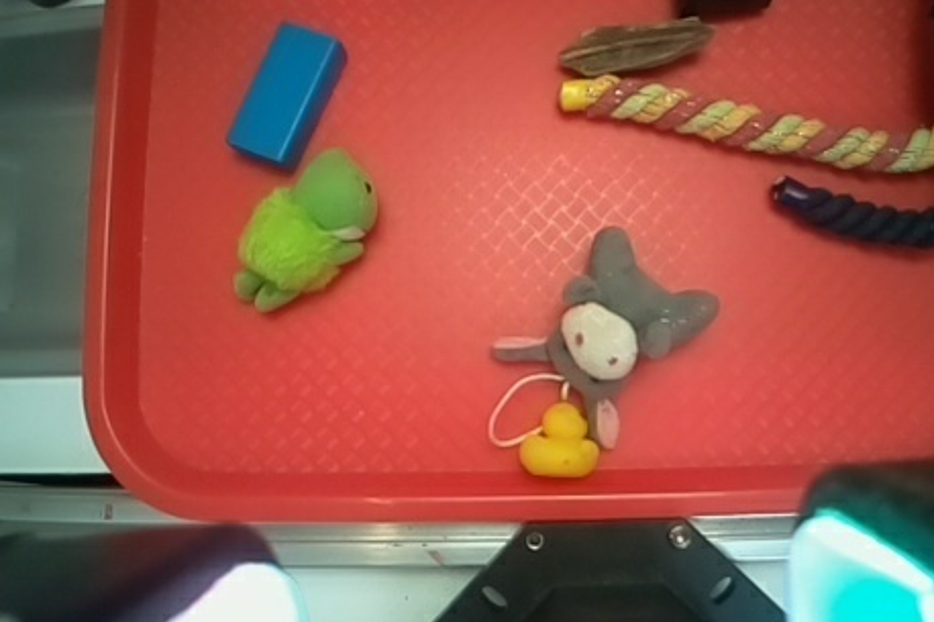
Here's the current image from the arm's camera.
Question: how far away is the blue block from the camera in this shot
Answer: The camera is 29.1 centimeters from the blue block.

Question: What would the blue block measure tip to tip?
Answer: I'd guess 6.2 centimeters.

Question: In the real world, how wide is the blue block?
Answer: Close to 3.3 centimeters.

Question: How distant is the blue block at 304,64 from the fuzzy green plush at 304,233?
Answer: My estimate is 8.0 centimeters.

